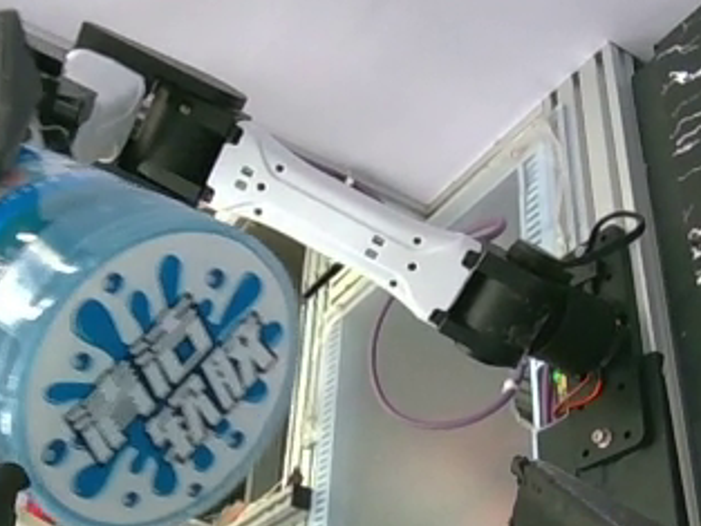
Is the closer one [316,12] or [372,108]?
[316,12]

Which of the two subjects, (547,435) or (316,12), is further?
(316,12)

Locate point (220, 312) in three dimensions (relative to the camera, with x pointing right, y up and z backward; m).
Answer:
(-0.025, -0.009, -0.164)

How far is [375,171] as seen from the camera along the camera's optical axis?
3.343 ft

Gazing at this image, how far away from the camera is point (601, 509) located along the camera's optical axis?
11.2 cm

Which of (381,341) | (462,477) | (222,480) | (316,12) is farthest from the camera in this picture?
(381,341)

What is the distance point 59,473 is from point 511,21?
2.556 feet

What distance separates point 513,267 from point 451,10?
324 mm

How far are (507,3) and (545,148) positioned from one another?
143mm

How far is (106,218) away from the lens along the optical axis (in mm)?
157

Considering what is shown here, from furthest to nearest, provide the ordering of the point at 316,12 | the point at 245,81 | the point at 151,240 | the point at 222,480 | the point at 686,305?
1. the point at 245,81
2. the point at 316,12
3. the point at 686,305
4. the point at 222,480
5. the point at 151,240

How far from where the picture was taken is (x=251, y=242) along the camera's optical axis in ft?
0.549

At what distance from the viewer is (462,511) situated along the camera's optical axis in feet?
2.561

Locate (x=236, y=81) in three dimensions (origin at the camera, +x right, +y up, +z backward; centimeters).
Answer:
(-11.9, 18.5, -92.0)

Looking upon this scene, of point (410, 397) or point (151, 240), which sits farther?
point (410, 397)

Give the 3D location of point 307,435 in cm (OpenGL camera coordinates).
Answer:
(-5.5, -22.1, -110.9)

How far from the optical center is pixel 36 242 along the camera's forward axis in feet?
0.507

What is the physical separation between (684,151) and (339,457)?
50.6 centimetres

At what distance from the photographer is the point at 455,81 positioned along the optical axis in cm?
91.3

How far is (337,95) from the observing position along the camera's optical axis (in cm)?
93.2

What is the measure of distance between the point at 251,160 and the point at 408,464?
39.8 centimetres

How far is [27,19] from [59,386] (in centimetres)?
81.8

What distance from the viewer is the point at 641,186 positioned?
29.68 inches
